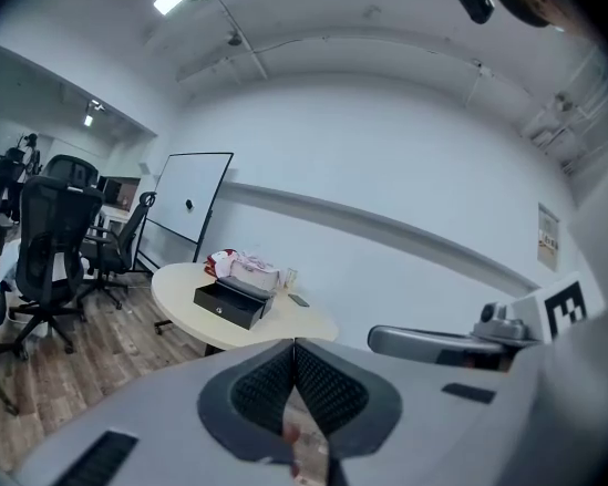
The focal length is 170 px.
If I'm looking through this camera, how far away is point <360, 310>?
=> 111.7 centimeters
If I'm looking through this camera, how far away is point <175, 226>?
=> 139.6 centimeters
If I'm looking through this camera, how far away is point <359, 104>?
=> 126.2 centimeters
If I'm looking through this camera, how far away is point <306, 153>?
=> 131.8 centimeters
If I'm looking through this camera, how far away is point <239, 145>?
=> 153.8 centimeters
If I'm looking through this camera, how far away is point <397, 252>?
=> 111.1 centimeters
